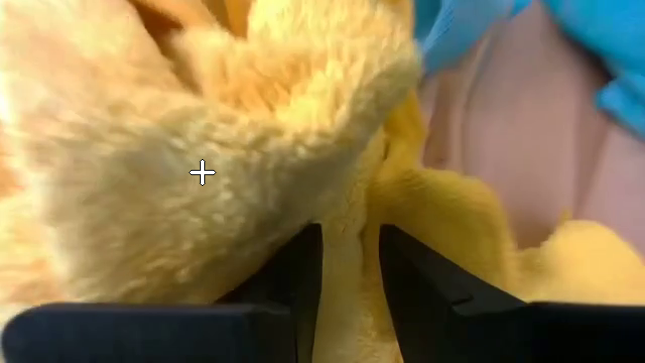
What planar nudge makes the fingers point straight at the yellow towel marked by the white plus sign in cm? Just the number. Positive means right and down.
[-3.7, -3.3]
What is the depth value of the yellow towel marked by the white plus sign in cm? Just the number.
7.2
